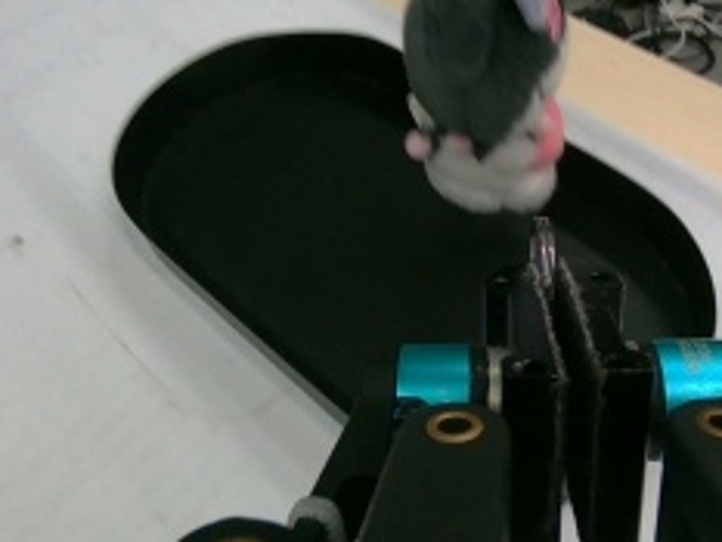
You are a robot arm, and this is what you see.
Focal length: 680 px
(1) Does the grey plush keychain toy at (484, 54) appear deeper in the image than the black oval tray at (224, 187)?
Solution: nope
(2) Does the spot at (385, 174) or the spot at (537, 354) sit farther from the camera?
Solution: the spot at (385, 174)
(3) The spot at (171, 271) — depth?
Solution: 329 mm
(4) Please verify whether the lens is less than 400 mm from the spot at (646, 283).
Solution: yep
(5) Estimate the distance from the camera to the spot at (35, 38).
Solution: 470 mm
